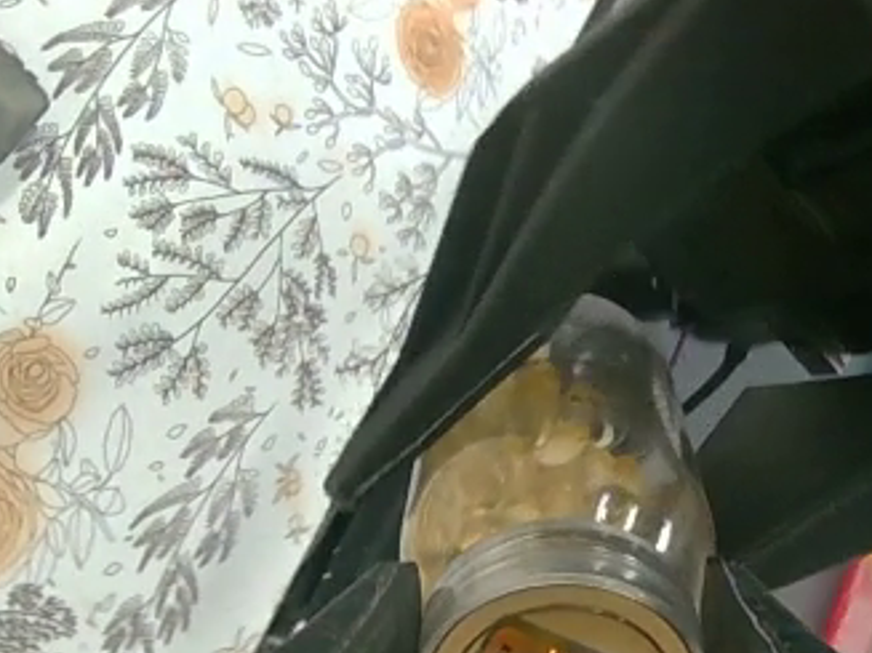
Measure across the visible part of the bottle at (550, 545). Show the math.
Real span ~ 4.7 cm
Opposite edges: (404, 545), (710, 545)
Span in the image = 710 - 404 = 306 px
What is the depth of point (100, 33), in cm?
31.3
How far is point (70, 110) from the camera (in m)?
0.306
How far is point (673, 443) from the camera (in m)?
0.171
